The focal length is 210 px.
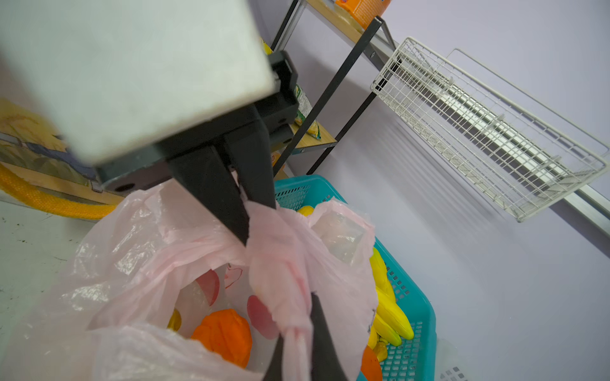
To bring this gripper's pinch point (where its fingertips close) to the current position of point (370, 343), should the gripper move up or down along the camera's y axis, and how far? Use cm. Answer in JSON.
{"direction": "down", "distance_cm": 18.9}

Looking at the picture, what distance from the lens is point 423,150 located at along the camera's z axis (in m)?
0.459

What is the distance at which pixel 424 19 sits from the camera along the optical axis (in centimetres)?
44.2

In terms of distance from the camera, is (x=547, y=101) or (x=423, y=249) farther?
(x=423, y=249)

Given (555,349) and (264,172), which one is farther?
(555,349)

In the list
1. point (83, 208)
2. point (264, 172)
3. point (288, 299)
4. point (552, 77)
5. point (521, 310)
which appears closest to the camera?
point (288, 299)

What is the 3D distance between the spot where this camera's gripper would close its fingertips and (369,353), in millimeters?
293

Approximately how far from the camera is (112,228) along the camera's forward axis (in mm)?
147

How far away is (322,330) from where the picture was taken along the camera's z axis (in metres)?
0.071

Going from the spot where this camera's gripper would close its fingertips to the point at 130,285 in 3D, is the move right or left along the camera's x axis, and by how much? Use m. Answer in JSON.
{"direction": "left", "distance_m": 0.102}

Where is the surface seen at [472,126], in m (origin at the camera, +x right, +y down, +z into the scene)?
(0.303, -0.097, 0.379)

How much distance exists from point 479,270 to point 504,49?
14.42 inches

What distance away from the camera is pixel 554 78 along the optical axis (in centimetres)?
32.7

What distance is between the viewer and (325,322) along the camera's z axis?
0.074 meters

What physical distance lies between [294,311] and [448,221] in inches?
18.06

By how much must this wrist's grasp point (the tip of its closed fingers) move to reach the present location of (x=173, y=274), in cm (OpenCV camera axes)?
(-8.3, 0.6, 4.8)

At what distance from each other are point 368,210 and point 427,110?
9.59 inches

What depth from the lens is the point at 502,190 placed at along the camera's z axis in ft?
1.193

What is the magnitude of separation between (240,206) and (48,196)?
0.822 feet

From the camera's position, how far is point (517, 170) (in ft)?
1.139

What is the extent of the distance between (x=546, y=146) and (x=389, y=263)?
309 mm

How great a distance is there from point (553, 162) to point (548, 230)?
10.4 cm

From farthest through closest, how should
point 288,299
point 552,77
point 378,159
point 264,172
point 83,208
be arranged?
point 378,159, point 552,77, point 83,208, point 264,172, point 288,299

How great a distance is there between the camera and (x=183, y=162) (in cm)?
9.4

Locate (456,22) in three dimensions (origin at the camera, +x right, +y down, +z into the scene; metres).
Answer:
(0.296, -0.289, 0.407)

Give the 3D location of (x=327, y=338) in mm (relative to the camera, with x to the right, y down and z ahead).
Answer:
(8, 46, 68)
